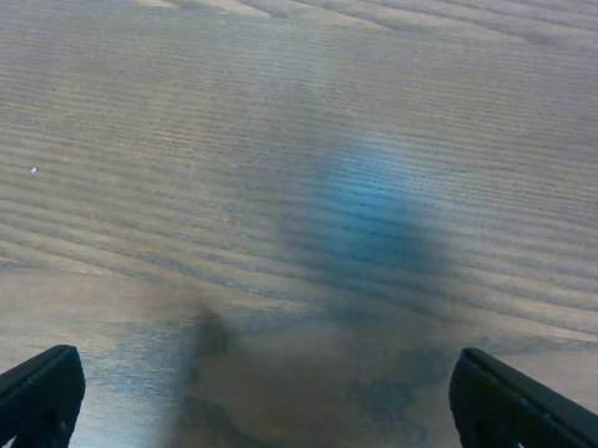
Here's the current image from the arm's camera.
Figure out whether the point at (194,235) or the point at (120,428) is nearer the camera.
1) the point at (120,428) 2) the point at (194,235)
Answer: 1)
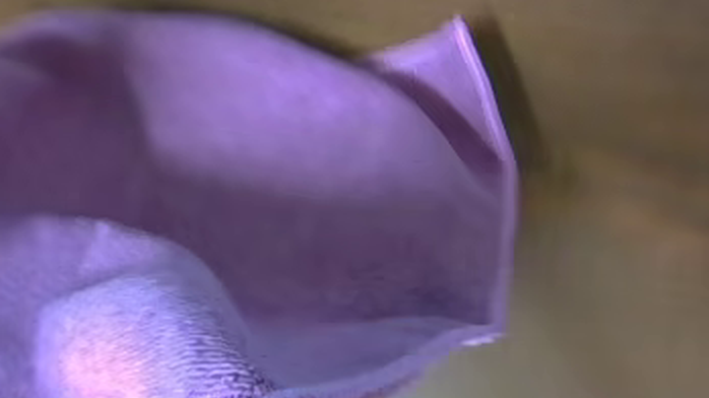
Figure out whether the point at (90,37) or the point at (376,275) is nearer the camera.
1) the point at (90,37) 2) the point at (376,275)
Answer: 2)
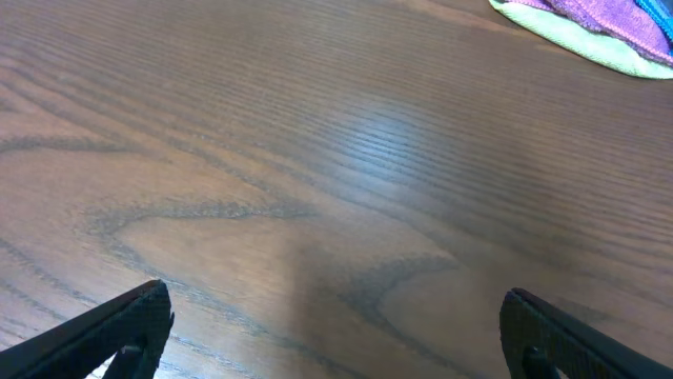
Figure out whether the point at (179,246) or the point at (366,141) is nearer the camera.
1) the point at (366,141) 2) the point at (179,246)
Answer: 2)
